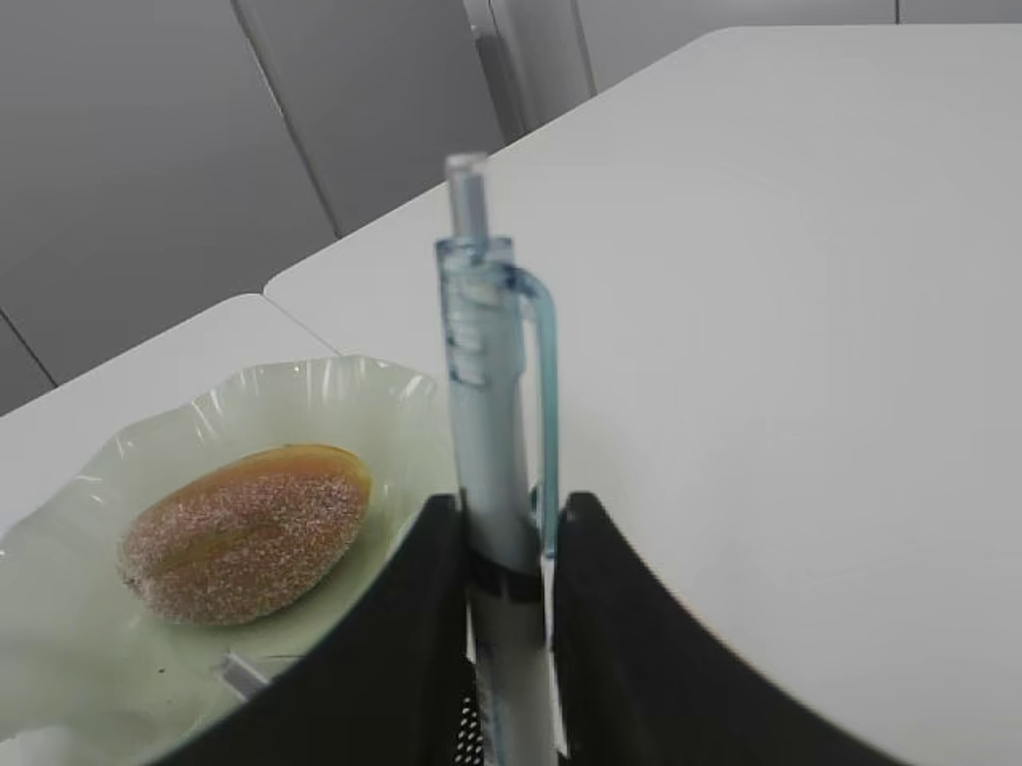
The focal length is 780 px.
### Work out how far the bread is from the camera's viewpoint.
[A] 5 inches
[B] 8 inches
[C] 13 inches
[C]

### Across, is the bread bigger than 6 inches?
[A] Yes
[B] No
[B]

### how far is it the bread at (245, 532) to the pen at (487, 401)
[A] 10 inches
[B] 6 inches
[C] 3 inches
[A]

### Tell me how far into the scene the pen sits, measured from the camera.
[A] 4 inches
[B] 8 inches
[A]

